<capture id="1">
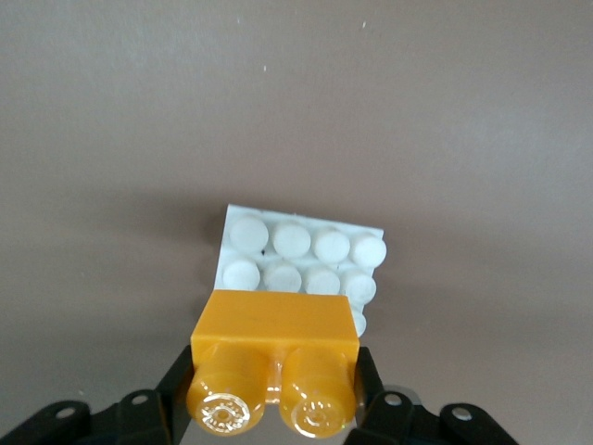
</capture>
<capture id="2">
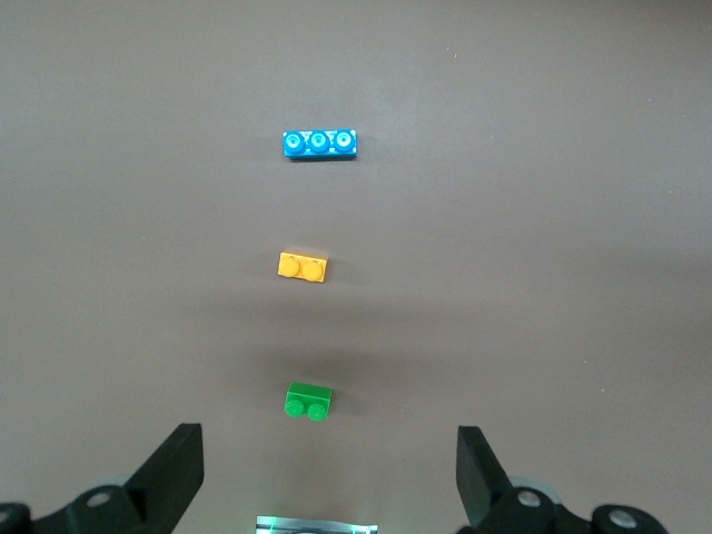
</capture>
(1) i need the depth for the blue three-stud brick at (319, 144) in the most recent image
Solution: 55cm
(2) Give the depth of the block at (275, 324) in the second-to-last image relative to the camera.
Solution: 14cm
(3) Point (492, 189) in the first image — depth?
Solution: 32cm
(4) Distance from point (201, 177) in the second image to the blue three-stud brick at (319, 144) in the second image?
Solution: 18cm
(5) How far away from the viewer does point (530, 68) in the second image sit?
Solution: 57cm
